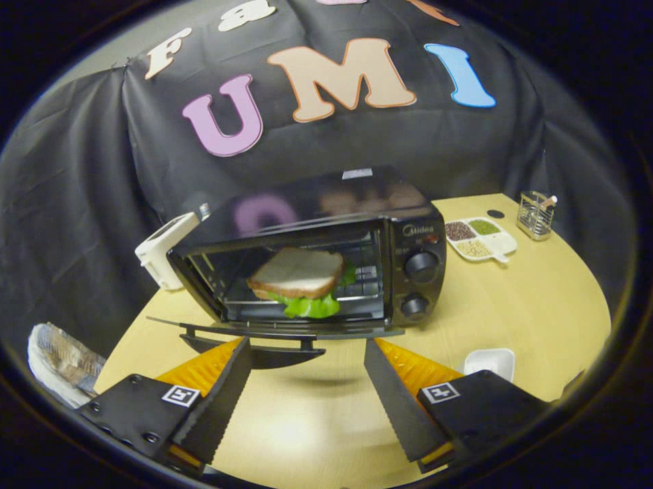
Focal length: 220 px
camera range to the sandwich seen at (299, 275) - 0.28 metres
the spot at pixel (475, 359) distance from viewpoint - 0.18 metres
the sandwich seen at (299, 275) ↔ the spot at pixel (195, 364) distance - 0.20 metres
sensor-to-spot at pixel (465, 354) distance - 0.22 metres
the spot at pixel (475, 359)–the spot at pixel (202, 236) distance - 0.38 metres
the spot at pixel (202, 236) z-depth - 0.26 metres
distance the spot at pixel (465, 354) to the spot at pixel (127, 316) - 1.14 metres
